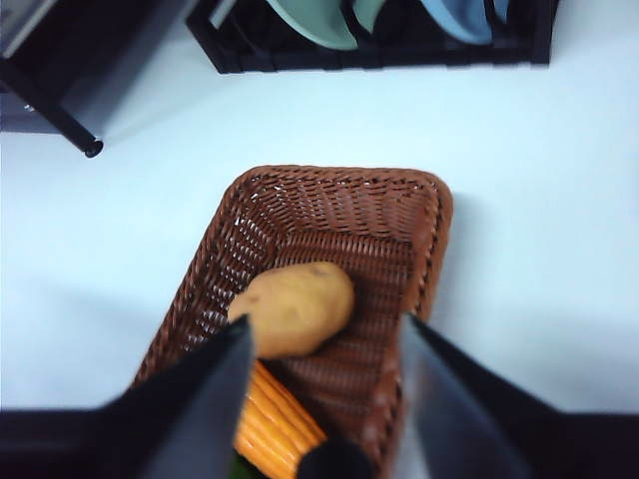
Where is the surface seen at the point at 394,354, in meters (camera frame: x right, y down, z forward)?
(0.043, 0.074, 0.284)

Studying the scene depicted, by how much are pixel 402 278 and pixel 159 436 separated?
0.972 feet

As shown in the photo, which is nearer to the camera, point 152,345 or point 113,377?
point 152,345

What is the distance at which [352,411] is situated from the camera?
1.029 ft

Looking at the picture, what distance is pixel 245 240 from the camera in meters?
0.391

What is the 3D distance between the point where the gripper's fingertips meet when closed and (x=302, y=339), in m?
0.176

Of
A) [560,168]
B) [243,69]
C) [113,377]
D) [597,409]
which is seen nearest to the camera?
[597,409]

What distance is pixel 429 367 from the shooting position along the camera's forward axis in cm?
10.4

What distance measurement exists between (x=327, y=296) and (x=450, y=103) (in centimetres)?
25.7

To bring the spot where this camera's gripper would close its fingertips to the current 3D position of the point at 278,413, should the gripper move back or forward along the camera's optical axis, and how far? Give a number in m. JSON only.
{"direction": "forward", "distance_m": 0.153}

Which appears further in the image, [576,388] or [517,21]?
[517,21]

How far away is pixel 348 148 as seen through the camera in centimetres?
46.4

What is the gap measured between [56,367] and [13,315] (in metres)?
0.109

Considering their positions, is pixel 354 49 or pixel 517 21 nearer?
pixel 517 21

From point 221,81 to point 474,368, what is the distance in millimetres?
585

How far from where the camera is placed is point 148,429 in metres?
0.068

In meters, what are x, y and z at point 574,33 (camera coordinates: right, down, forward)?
(0.242, -0.201, 0.441)

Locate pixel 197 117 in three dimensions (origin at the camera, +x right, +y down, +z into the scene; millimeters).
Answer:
(-167, -155, 579)

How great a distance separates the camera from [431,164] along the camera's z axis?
41.9cm

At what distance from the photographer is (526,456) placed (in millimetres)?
67

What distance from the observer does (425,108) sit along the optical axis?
1.500ft

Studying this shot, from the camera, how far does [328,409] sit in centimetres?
31.8

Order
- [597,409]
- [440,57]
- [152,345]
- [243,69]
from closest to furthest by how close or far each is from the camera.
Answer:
[597,409] → [152,345] → [440,57] → [243,69]

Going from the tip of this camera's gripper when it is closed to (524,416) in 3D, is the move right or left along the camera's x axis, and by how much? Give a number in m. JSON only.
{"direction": "right", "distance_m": 0.033}

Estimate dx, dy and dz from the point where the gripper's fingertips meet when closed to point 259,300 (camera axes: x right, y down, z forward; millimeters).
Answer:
(-47, 18, 177)

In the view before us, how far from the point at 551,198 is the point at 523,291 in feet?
0.282

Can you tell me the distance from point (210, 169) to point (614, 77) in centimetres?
41.2
